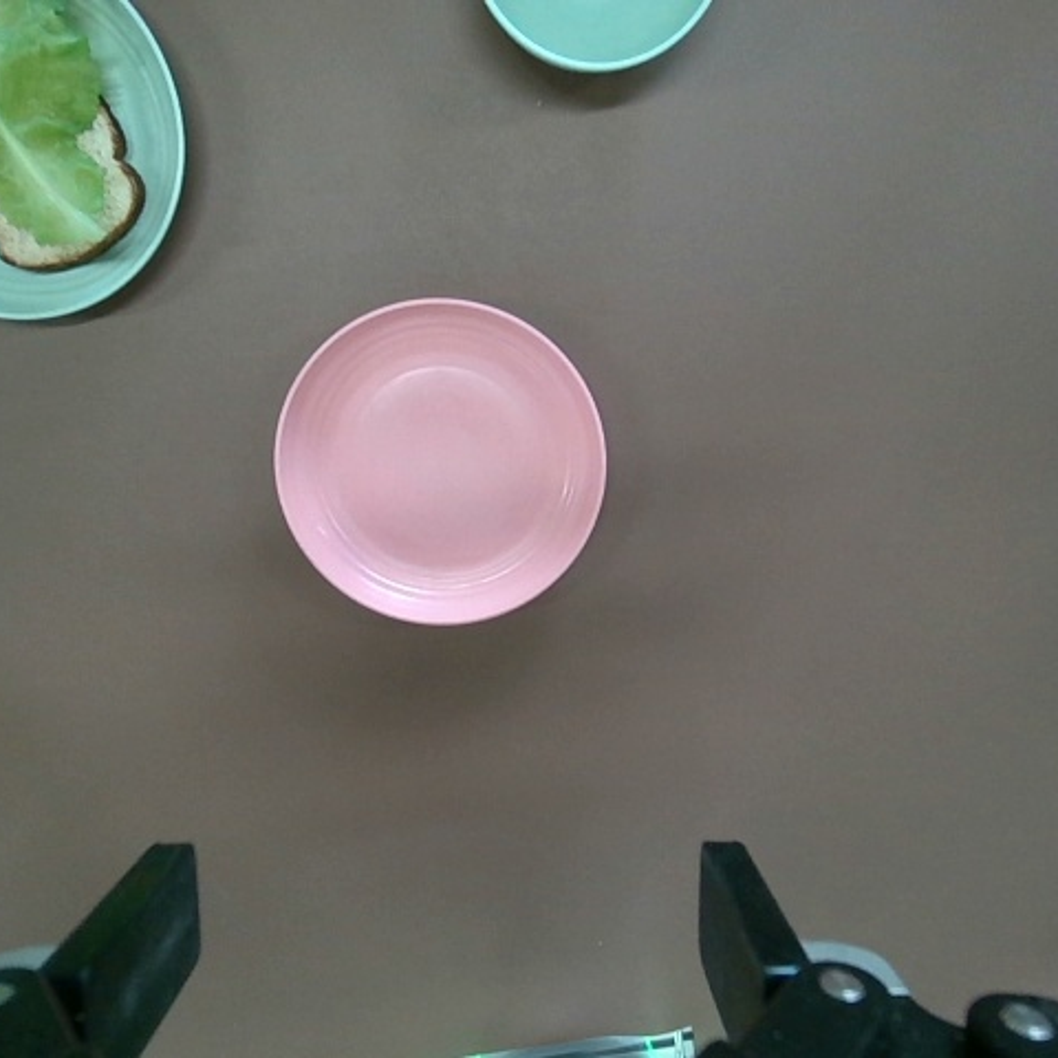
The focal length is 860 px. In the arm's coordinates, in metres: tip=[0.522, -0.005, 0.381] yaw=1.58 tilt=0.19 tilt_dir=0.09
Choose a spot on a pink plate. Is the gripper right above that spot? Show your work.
Pink plate: at (441, 450)
Where the gripper would land: (477, 470)
Error right in the picture ≈ -0.022 m
Error up in the picture ≈ 0.013 m
Picture right, in the arm's axes = (cos(yaw), sin(yaw)) = (cos(1.58), sin(1.58)) = (-0.009, 1.000)
Picture up, in the arm's axes = (-sin(yaw), cos(yaw)) = (-1.000, -0.009)
Move = error right · picture right + error up · picture up = -0.022 · (-0.009, 1.000) + 0.013 · (-1.000, -0.009) = (-0.013, -0.022) m
Goal = tip + move = (0.522, -0.005) + (-0.013, -0.022) = (0.509, -0.027) m
Distance to move = √((-0.013)² + (-0.022)²) = 0.026 m
Lined up (within 0.02 m)? 0.026 ≥ 0.02, so no
